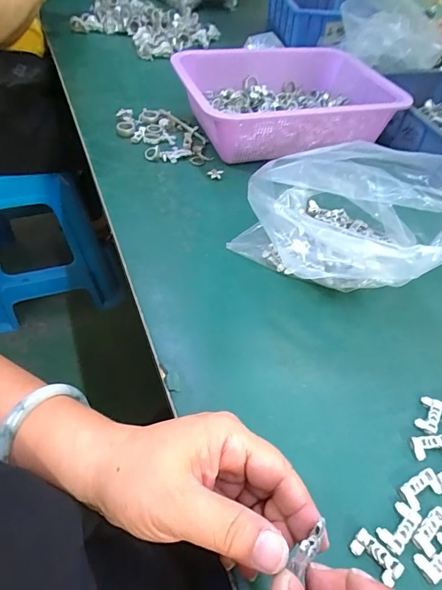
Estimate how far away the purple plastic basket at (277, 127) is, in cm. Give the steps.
Endpoints: (190, 107), (412, 99)
Real span: about 33.4 cm
Span in the image = sqrt((412 - 190)^2 + (107 - 99)^2) = 222 px
Focal length: about 390 px
Depth = focal length * real span / span in the image = 390 * 33.4 / 222 = 58.7 cm
